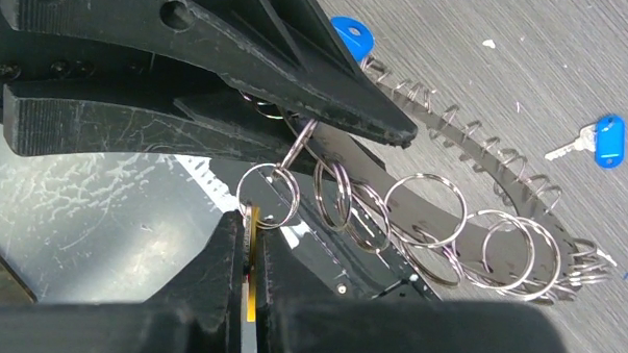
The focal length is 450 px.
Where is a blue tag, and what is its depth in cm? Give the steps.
Position in the image: (611, 124)
Edges: (610, 115), (610, 168)
Size in the image = 168 − 115 = 53 px
Physical size ≈ 5.0 cm
Distance from the camera = focal length × physical size ÷ size in the image = 450 × 5.0 ÷ 53 = 42.5 cm
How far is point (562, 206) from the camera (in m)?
0.430
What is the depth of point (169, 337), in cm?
3.6
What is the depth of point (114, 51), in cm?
14.4
